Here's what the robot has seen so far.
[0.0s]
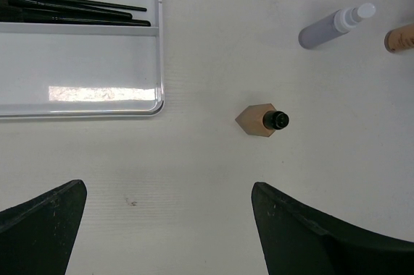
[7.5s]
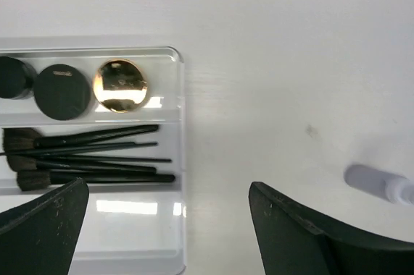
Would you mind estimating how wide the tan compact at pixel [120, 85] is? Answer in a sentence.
Width-wise, the tan compact at pixel [120, 85] comes in at 6 centimetres.

